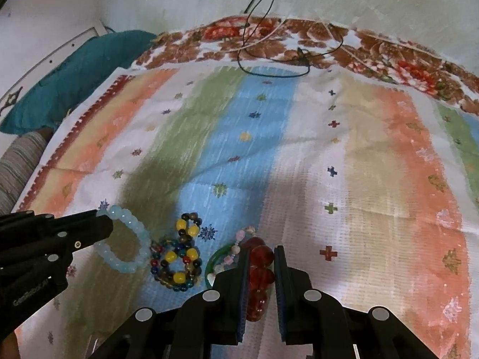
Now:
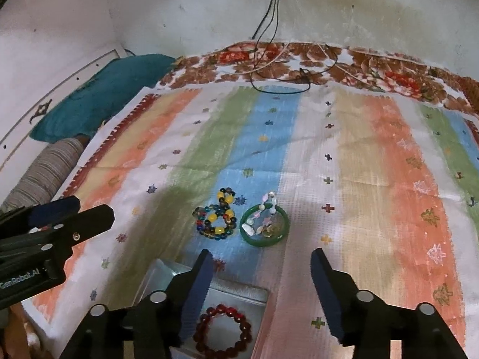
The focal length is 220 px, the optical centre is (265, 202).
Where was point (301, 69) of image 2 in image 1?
[299, 49]
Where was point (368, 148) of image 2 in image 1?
[383, 159]
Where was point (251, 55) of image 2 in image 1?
[241, 31]
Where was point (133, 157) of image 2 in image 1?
[90, 157]
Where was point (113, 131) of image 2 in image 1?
[78, 121]
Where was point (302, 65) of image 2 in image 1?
[300, 45]
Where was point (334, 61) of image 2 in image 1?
[340, 43]
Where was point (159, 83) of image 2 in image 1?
[135, 62]
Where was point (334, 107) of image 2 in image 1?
[340, 99]
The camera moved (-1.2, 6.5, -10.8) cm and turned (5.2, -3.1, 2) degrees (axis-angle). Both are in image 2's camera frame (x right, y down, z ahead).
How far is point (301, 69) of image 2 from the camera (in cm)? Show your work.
Same point in image 1: (299, 49)
Lens distortion: too large to triangulate
Depth ≈ 67.3 cm
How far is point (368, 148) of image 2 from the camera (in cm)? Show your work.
Same point in image 1: (383, 159)
Lens distortion: too large to triangulate
Depth ≈ 40.6 cm
